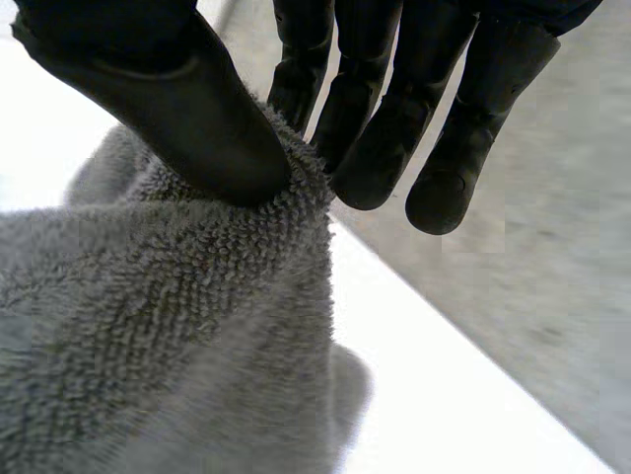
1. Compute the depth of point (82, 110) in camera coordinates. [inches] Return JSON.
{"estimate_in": 18.9}
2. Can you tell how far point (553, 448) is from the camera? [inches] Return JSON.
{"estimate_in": 16.2}
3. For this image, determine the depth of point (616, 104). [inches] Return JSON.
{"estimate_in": 16.4}
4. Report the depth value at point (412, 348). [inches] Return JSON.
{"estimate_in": 16.9}
